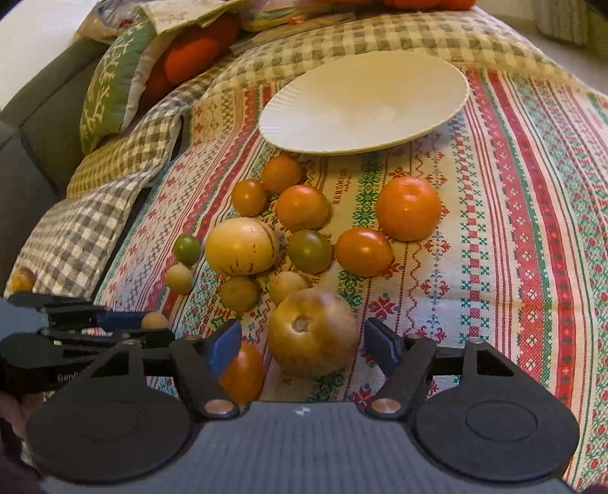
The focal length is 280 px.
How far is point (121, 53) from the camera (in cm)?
36.5
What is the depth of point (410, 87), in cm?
25.0
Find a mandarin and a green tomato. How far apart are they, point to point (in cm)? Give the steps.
Mandarin: pixel (408, 206), depth ≈ 16.2 cm
Green tomato: pixel (309, 249), depth ≈ 18.8 cm
Gap across the image ≈ 6.6 cm
Depth gap = 18.8 − 16.2 = 2.6 cm
Total distance = √(gap across the image² + depth gap²) = √(6.6² + 2.6²) = 7.1 cm
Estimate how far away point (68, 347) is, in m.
0.124
